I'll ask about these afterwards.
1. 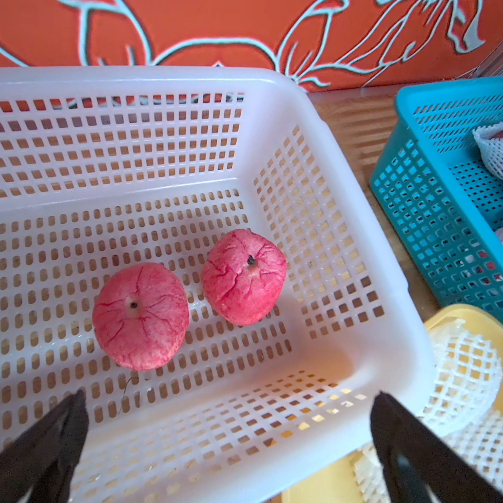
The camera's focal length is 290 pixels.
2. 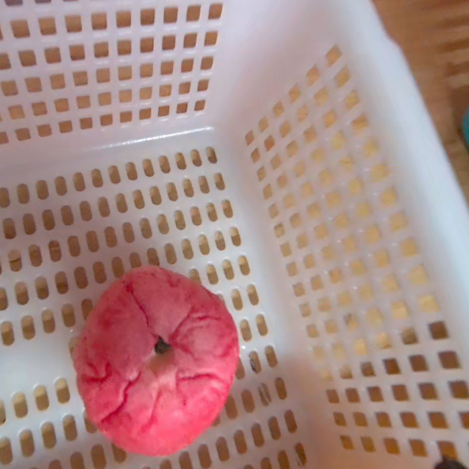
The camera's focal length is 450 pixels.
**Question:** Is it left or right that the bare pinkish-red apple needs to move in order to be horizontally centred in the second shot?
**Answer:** Right.

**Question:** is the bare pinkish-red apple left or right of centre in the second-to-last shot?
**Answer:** Left.

